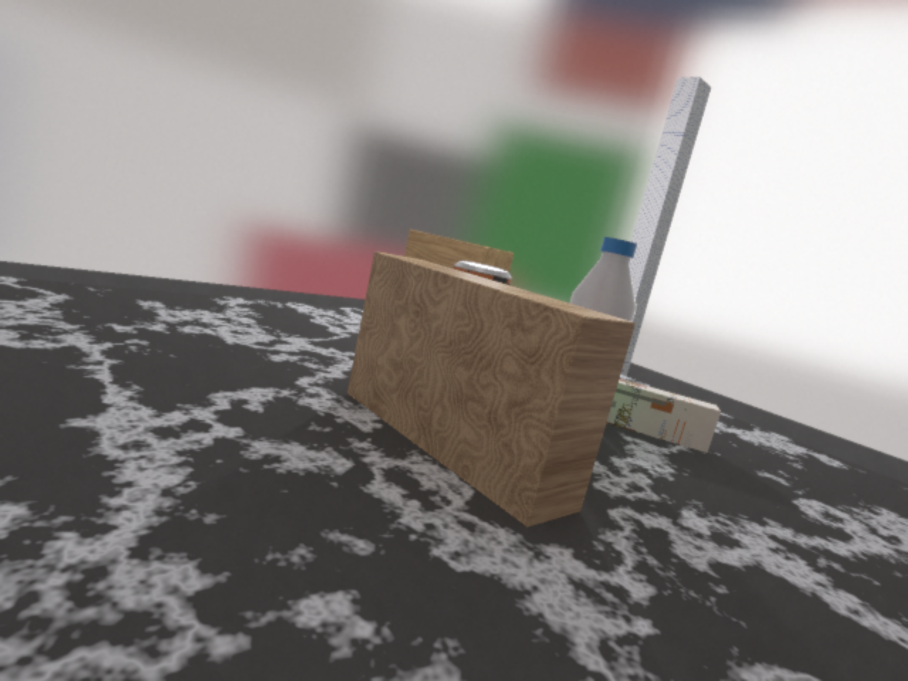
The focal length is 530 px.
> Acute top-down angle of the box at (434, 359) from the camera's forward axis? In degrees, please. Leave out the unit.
42
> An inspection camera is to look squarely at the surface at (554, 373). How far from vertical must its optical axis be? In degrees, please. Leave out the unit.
90
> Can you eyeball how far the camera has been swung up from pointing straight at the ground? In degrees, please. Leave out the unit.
79
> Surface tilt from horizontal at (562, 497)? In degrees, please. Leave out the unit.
90
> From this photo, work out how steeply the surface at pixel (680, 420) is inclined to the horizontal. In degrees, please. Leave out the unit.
90
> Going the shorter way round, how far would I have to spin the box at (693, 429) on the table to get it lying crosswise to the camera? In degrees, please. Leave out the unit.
17
